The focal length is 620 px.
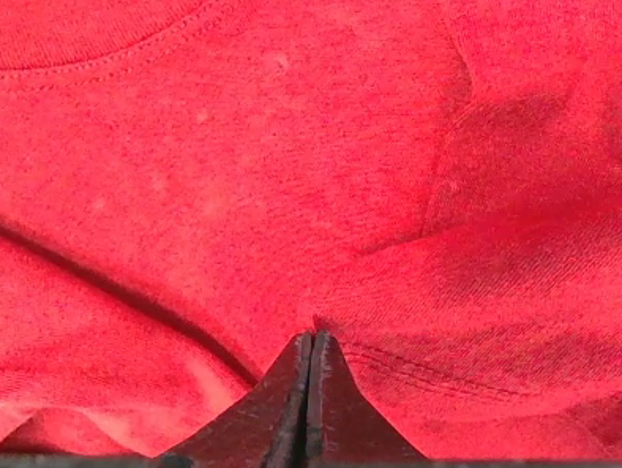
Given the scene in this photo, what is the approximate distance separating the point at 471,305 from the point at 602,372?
0.114 feet

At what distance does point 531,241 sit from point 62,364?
115 millimetres

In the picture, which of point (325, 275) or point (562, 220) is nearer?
point (562, 220)

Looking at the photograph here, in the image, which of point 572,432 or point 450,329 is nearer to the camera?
point 450,329

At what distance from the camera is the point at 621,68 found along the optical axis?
0.418 ft

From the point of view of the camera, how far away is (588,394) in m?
0.142

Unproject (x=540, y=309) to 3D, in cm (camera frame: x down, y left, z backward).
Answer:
(1.6, -5.0, -13.1)

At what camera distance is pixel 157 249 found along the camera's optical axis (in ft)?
0.547

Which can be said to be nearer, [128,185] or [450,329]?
[450,329]

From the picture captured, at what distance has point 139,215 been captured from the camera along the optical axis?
164 millimetres

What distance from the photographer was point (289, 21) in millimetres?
142

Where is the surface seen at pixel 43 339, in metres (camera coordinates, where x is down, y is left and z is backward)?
(0.027, 0.067, -0.157)

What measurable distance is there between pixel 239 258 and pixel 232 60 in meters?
0.050

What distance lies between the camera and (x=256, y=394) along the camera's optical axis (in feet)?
0.340

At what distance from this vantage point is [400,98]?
14.5 centimetres

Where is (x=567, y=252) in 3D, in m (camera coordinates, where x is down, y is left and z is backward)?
(0.004, -0.053, -0.127)

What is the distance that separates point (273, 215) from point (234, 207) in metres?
0.010

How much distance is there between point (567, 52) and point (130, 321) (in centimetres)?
12.1

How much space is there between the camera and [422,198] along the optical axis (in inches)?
6.02

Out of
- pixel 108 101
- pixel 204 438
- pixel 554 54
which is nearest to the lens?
pixel 204 438

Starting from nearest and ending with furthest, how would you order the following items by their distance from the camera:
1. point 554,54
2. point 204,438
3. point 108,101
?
point 204,438 < point 554,54 < point 108,101

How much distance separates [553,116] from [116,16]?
3.97 inches

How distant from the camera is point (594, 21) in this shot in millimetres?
129
